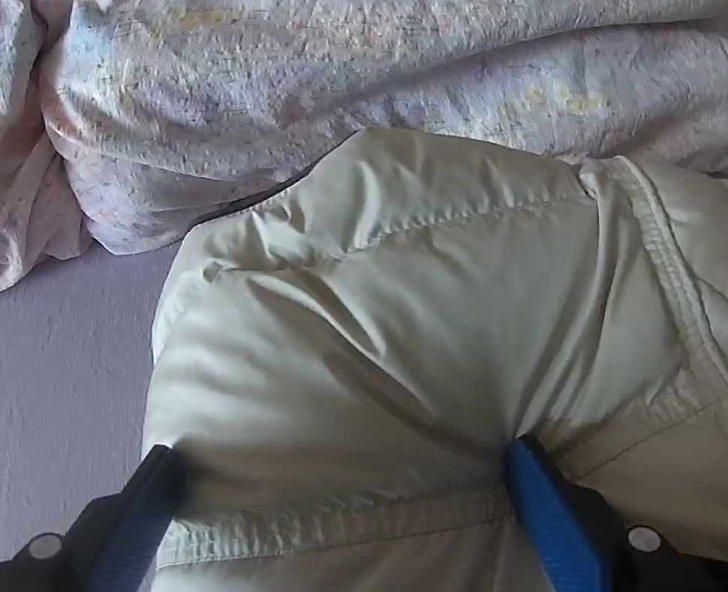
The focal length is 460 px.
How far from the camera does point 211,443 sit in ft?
0.355

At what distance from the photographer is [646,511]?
0.091 metres

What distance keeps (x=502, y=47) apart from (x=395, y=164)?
0.167 m

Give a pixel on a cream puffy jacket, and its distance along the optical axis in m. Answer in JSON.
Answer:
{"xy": [423, 305], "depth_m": 0.116}

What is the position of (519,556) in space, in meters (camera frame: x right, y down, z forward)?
(0.039, 0.063, 0.095)

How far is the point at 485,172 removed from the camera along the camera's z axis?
0.427 feet

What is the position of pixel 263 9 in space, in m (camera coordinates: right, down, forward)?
(-0.050, -0.149, 0.201)

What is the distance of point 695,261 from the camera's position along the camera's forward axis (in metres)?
0.112

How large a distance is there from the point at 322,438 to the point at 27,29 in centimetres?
28.2

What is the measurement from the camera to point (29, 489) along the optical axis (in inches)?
7.03

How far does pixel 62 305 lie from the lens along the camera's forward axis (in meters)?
0.250

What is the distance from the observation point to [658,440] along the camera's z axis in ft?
0.329

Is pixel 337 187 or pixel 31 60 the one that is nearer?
pixel 337 187

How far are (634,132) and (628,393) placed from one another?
0.231m

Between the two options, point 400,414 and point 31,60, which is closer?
point 400,414

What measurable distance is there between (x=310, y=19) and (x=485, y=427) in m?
0.206

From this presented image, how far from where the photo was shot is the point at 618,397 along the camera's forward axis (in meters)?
0.107
